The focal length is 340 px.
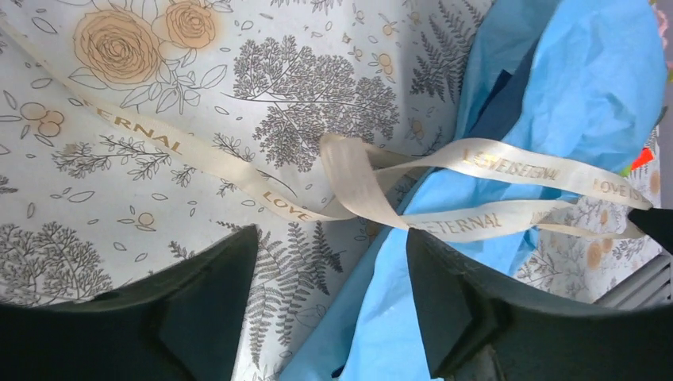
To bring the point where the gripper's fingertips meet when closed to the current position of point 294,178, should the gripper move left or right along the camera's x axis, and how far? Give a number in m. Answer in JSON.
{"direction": "left", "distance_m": 0.028}

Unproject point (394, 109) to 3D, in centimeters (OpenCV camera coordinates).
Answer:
(4.6, -6.8, 27.4)

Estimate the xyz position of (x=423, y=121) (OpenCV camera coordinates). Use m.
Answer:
(0.072, -0.061, 0.290)

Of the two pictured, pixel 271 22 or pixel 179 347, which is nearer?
pixel 179 347

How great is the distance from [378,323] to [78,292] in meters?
0.163

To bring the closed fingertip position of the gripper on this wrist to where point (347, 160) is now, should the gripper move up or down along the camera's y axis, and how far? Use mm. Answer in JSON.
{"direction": "up", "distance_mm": 37}

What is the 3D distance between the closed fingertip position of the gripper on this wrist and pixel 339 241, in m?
0.105

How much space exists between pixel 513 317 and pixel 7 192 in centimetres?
21.4

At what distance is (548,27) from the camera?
232 millimetres

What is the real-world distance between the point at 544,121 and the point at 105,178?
0.927 ft

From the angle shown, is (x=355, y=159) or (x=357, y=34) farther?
(x=357, y=34)

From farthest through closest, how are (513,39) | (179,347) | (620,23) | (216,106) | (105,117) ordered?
(513,39) → (620,23) → (216,106) → (105,117) → (179,347)

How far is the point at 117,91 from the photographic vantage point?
18.0cm

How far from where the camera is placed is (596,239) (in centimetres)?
45.6

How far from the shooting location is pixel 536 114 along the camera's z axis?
9.46 inches

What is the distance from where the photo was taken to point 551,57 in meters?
0.238

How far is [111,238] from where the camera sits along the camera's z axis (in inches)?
7.16

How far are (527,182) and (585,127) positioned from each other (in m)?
0.077

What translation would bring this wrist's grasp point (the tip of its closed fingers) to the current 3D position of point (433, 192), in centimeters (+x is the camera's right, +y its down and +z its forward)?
(6.1, -2.0, 6.0)

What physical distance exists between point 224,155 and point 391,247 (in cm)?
11.6

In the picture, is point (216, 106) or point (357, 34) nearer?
point (216, 106)

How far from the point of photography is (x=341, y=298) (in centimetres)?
23.0

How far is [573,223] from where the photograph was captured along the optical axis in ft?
1.389

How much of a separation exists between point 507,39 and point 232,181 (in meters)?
0.273

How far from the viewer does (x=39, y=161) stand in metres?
0.165

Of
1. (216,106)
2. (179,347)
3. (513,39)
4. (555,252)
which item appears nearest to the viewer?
(179,347)

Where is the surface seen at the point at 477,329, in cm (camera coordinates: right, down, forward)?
(3.2, 3.1, 7.8)
